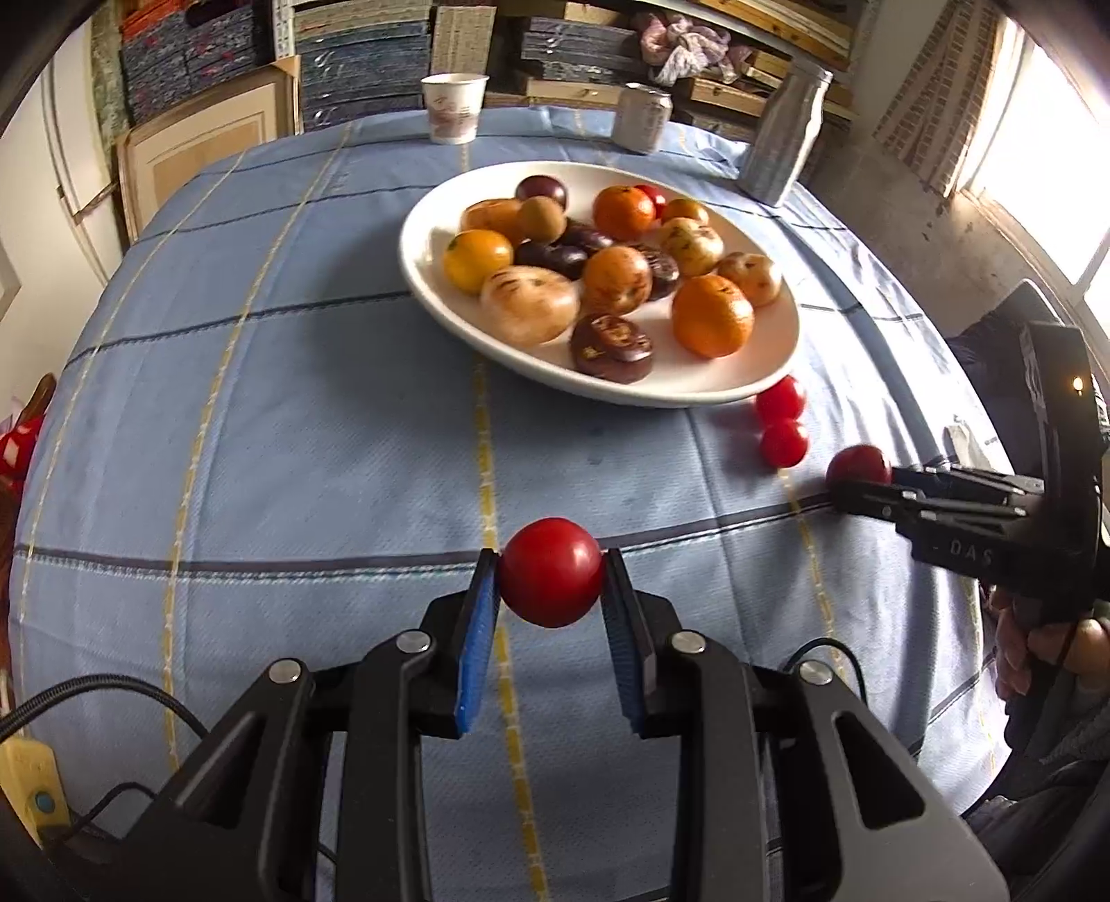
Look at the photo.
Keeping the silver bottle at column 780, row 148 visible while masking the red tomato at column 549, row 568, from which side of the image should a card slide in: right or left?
Left
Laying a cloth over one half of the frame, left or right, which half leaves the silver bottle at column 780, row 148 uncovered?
Left
